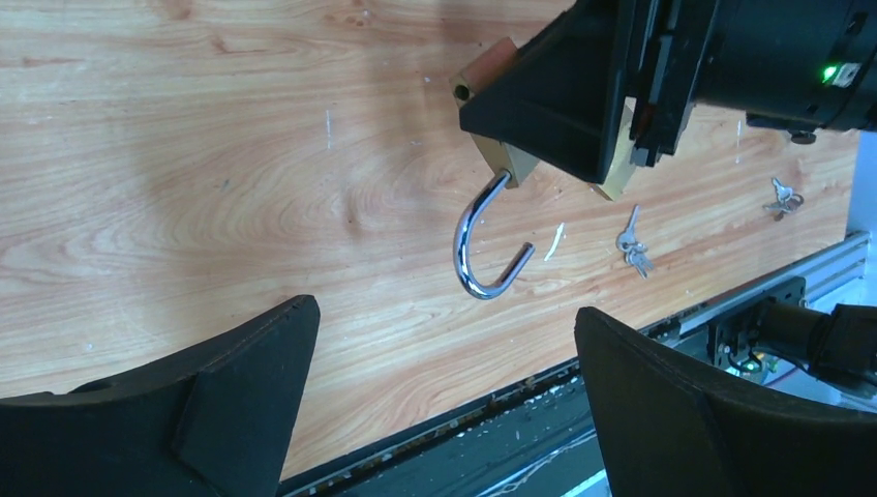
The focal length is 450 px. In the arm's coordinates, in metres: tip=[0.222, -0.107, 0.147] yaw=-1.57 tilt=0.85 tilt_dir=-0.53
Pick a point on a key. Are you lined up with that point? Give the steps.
Key: pixel (626, 242)
Where the gripper would land if lowered vertically: (332, 247)
Error right in the picture ≈ 0.264 m
Error up in the picture ≈ -0.012 m
Picture right, in the arm's axes = (cos(yaw), sin(yaw)) = (cos(-1.57), sin(-1.57)) = (0.001, -1.000)
Picture up, in the arm's axes = (-sin(yaw), cos(yaw)) = (1.000, 0.001)
Move = error right * picture right + error up * picture up = 0.264 * (0.001, -1.000) + (-0.012) * (1.000, 0.001) = (-0.012, -0.264) m
Target = tip + move = (0.222, -0.107) + (-0.012, -0.264) = (0.210, -0.371) m
Length of the move = sqrt((-0.012)^2 + (-0.264)^2) = 0.264 m
Lined up (within 0.02 m)? 0.264 >= 0.02, so no
